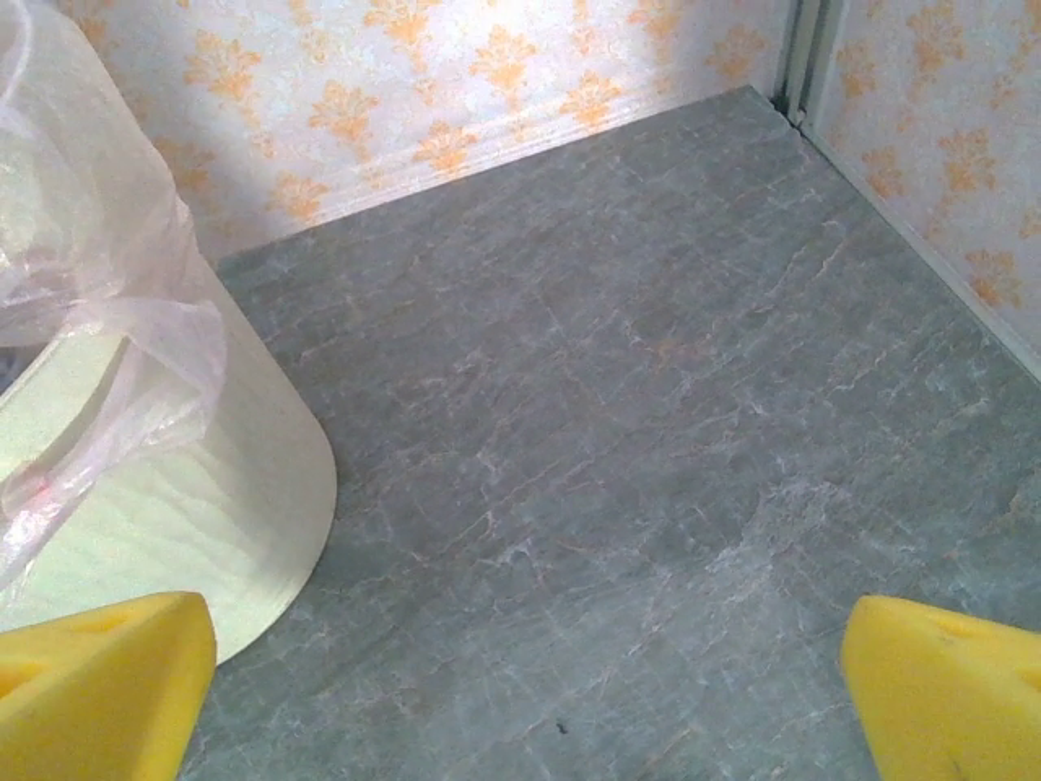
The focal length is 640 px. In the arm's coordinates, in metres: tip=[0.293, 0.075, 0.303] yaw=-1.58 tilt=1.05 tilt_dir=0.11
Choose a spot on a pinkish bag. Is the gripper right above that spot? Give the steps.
Pinkish bag: pixel (98, 326)
Spot straight below the gripper: (635, 754)
Error right in the image ≈ -0.161 m
Error up in the image ≈ 0.116 m
Image right, in the arm's axes = (cos(yaw), sin(yaw)) = (cos(-1.58), sin(-1.58)) = (-0.009, -1.000)
Image up, in the arm's axes = (-sin(yaw), cos(yaw)) = (1.000, -0.009)
Move = error right * image right + error up * image up = -0.161 * (-0.009, -1.000) + 0.116 * (1.000, -0.009) = (0.117, 0.160) m
New position = tip + move = (0.293, 0.075) + (0.117, 0.160) = (0.410, 0.235) m
Distance to move = sqrt(0.117^2 + 0.160^2) = 0.198 m
Lined up (within 0.02 m)? 0.198 >= 0.02, so no
